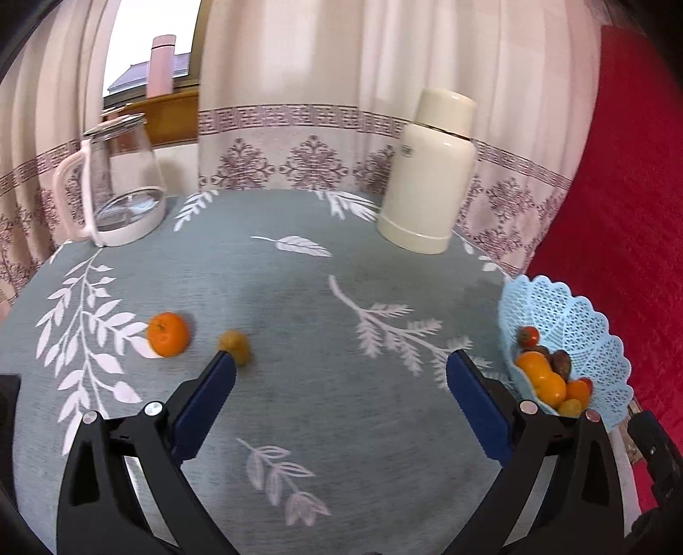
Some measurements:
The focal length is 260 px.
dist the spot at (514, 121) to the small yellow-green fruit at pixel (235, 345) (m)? Approx. 0.833 metres
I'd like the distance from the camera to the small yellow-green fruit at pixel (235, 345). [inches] Approx. 7.5 inches
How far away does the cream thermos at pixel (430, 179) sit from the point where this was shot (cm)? Approx. 32.7 centimetres
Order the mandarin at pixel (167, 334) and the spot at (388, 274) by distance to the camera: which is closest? The mandarin at pixel (167, 334)
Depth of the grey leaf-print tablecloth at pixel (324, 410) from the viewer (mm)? Approx. 177 millimetres
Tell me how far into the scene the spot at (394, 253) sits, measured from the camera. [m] Approx. 0.366 metres
